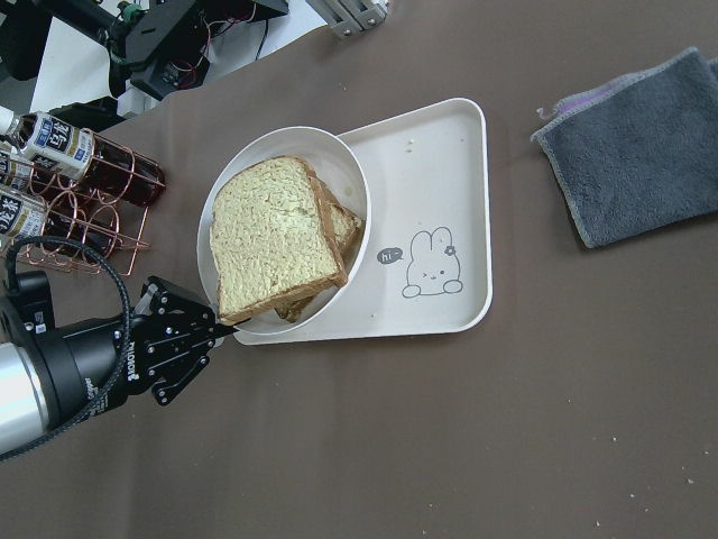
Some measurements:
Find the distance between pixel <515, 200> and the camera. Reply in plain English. 44.3 centimetres or so.
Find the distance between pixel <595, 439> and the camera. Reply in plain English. 36.6 centimetres or so.
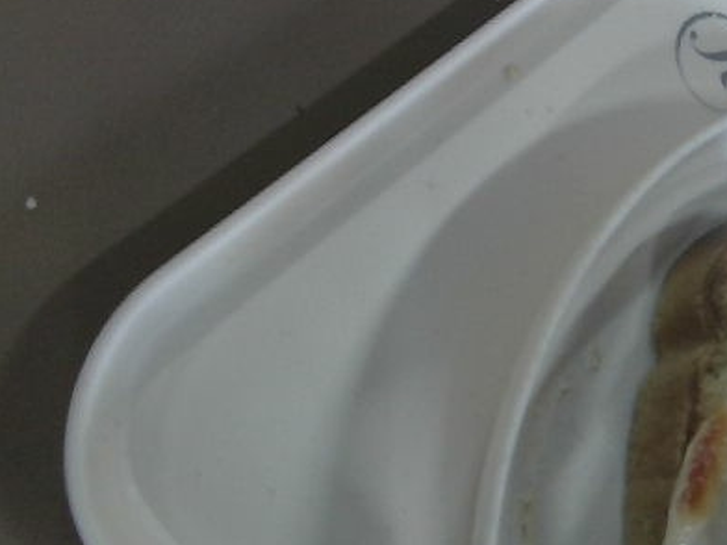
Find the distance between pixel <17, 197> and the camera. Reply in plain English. 14.5 centimetres or so.
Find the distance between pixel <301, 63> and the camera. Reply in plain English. 16.3 centimetres or so.
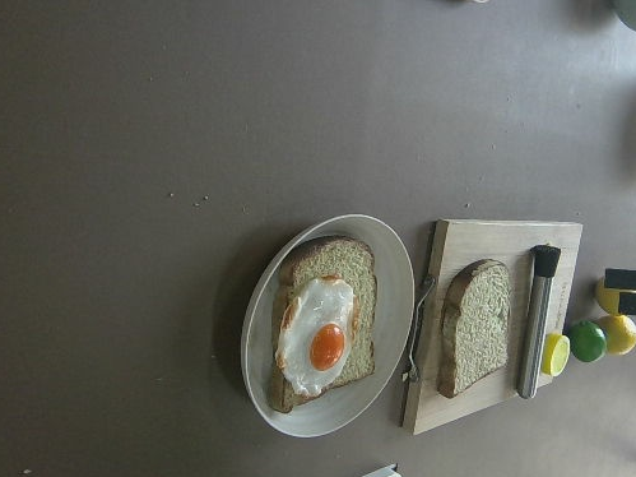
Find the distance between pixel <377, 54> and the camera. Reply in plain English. 51.7 centimetres or so.
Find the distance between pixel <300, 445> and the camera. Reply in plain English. 55.4 centimetres or so.
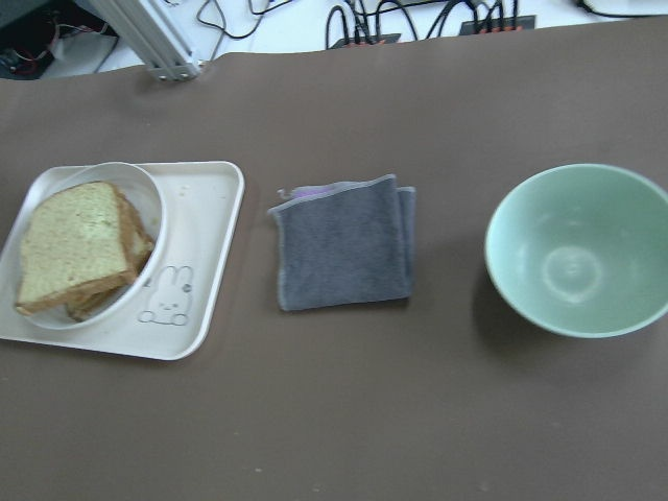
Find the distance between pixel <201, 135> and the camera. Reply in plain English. 58.3 centimetres or so.
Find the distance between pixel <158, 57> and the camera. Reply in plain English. 59.9 centimetres or so.
